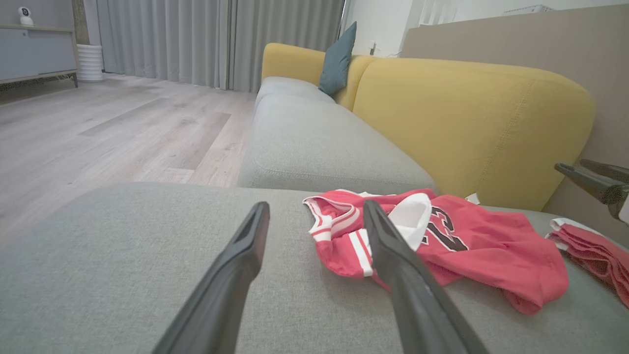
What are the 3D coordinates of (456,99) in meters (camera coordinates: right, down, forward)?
(0.430, -0.270, 0.719)

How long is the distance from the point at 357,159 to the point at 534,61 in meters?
0.74

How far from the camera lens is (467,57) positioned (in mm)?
1096

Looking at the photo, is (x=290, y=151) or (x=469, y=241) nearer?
(x=469, y=241)

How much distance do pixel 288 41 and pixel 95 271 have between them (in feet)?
11.91

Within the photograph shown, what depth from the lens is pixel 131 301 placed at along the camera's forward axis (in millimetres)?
202

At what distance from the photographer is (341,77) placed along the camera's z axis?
5.573ft

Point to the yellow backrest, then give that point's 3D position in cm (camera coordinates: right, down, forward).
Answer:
(467,123), at (43.0, -18.2, 67.0)

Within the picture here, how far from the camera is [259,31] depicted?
10.189ft

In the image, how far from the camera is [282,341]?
193 mm

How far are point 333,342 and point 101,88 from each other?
315.1cm

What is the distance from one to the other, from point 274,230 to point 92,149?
141.1 cm

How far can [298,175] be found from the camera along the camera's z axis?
1.925ft

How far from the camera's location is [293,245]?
11.50 inches

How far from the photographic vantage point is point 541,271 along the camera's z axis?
27.3 centimetres

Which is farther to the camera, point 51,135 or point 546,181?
point 51,135

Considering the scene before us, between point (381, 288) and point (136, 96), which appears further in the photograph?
point (136, 96)

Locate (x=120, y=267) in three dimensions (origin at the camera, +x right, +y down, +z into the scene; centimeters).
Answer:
(-19.2, 7.9, 23.2)
